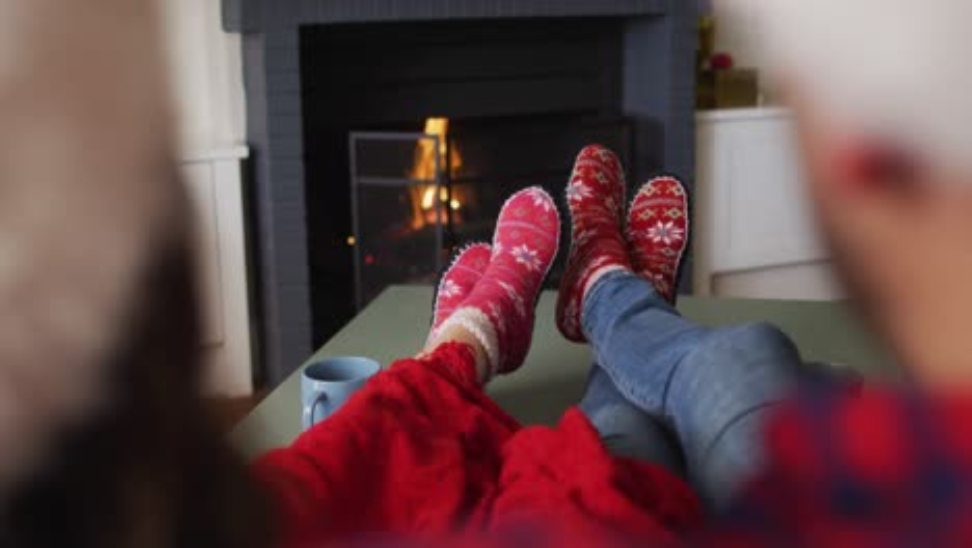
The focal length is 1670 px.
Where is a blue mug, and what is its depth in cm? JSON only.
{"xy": [333, 385], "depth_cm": 190.0}
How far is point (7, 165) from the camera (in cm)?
99.8
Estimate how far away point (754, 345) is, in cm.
163.3
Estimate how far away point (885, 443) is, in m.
1.084
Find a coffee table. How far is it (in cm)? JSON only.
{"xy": [549, 355], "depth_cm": 233.4}
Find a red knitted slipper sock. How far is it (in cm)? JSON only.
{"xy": [592, 233], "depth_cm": 255.4}
